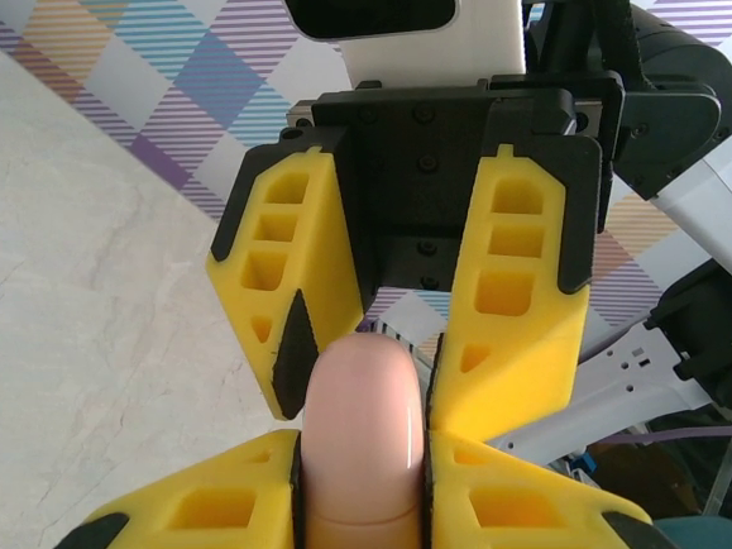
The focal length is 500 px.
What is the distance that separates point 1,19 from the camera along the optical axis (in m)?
0.611

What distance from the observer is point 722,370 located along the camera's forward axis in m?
0.360

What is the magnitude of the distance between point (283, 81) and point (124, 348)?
37.6cm

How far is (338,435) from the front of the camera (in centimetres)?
7.4

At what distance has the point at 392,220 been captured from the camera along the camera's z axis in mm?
163

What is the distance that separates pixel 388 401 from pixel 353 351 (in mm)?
11

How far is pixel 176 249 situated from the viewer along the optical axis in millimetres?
566

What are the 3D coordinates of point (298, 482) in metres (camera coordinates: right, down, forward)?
(-0.010, 0.032, 0.076)

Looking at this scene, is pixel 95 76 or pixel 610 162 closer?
pixel 610 162

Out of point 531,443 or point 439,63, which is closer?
point 439,63

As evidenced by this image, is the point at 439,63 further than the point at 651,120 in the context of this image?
No

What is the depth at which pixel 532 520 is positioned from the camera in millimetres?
66

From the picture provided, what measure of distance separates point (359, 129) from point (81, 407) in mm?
359

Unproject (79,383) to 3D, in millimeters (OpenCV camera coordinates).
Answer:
(-231, 88, 394)

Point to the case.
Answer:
[364, 435]

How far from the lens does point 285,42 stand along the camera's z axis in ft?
1.963

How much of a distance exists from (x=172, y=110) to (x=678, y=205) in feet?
1.991

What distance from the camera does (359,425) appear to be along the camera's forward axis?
74 millimetres
